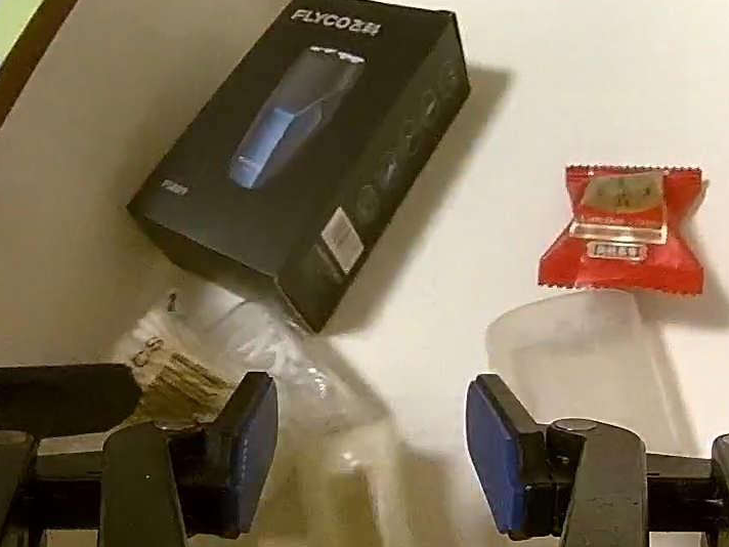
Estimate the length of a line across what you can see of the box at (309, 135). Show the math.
Real size ≈ 8.6 cm
Edges: (224, 82), (404, 194)
Size in pixels = √((404 − 224)² + (194 − 82)²) = 212 px
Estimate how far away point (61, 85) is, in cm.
26.7
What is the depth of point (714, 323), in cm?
23.8
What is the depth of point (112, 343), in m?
0.298
